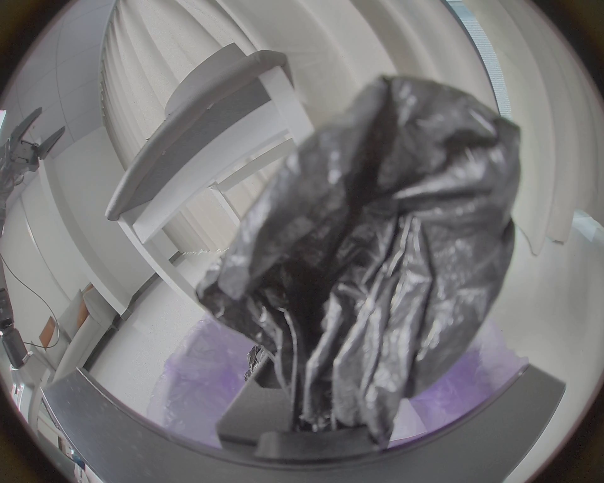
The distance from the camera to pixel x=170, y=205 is 183 mm.
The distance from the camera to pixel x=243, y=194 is 714 mm.
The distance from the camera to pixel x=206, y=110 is 120 mm.
